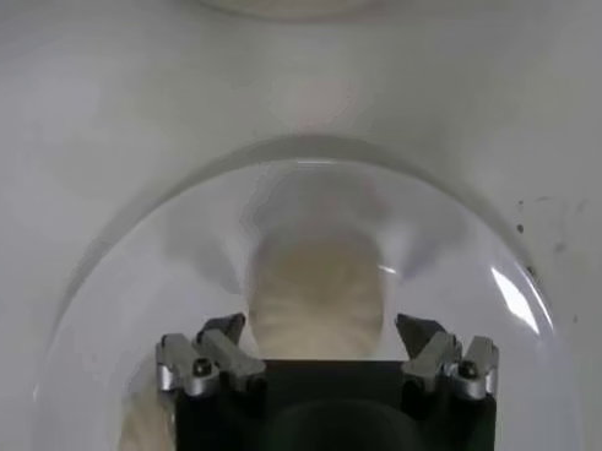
> Could you figure out which of the spot at pixel column 189, row 201 and the spot at pixel column 468, row 134 is farther away?
The spot at pixel column 468, row 134
> Could you figure out which of the spot at pixel column 570, row 181 and the spot at pixel column 281, row 240 is farther away?
The spot at pixel column 570, row 181
> What's the range from the camera to the bun @ column 314, row 298?
24.8 cm
> Determine whether the spot at pixel column 5, row 200 is positioned at a distance of less than 50 cm from the camera. (yes/no)
Yes
> Along the viewing direction, how far away is the spot at pixel column 597, row 357?
26.7 cm
> What's the depth to the spot at pixel column 160, row 68?
25.8 cm
> Please compute the straight-line distance between the spot at pixel column 597, row 357 and the bun @ column 314, row 298.
19.8 cm
